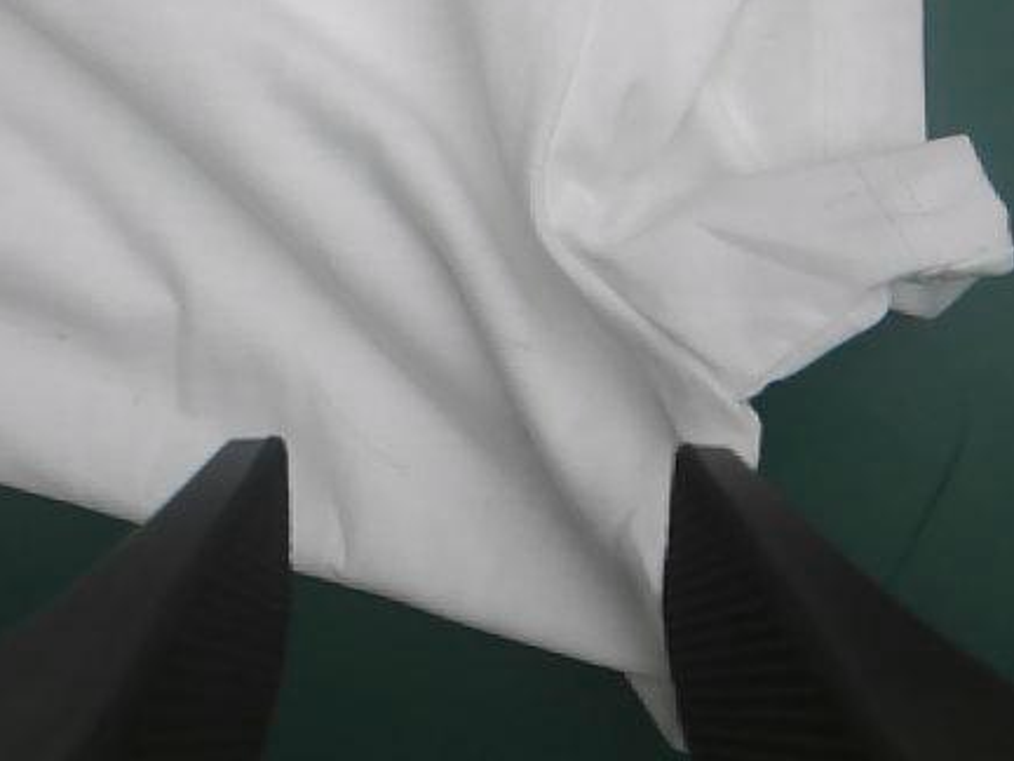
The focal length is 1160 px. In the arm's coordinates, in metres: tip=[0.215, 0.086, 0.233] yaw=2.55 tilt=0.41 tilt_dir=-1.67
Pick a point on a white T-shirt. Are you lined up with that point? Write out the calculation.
White T-shirt: pixel (411, 92)
Spot straight below the gripper: (582, 378)
Error right in the picture ≈ -0.043 m
Error up in the picture ≈ 0.061 m
Picture right, in the arm's axes = (cos(yaw), sin(yaw)) = (cos(2.55), sin(2.55)) = (-0.830, 0.558)
Picture up, in the arm's axes = (-sin(yaw), cos(yaw)) = (-0.558, -0.830)
Move = error right × picture right + error up × picture up = -0.043 × (-0.830, 0.558) + 0.061 × (-0.558, -0.830) = (0.002, -0.075) m
New position = tip + move = (0.215, 0.086) + (0.002, -0.075) = (0.217, 0.011) m
Length of the move = √(0.002² + (-0.075)²) = 0.075 m
Lined up (within 0.02 m)? 0.075 ≥ 0.02, so no
